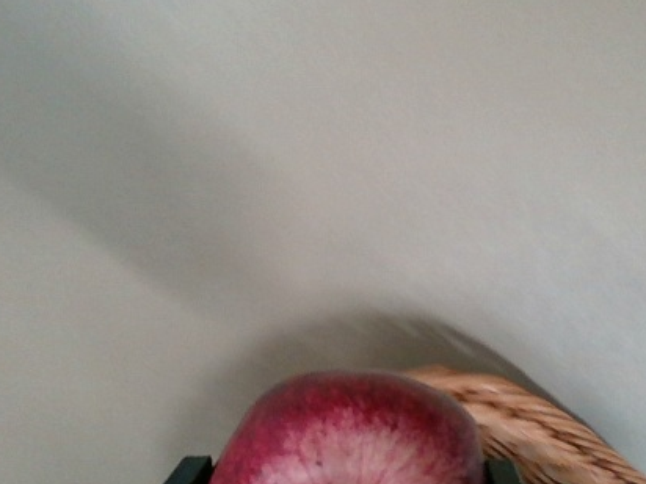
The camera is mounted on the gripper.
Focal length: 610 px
Prompt: How far back from the lens is the spot at [342, 198]? Report lengths in centimetres. Reply in plain English.
Response: It's about 33.4 cm away.

Prompt: Let me know whether the spot at [126, 436] is farther from the camera than 20 cm. Write 1 for yes and 0 for no.
Response: 1

Prompt: Let me know the depth of the spot at [526, 357]. Report lengths in centimetres. Reply in plain English.
Response: Its depth is about 34.8 cm.

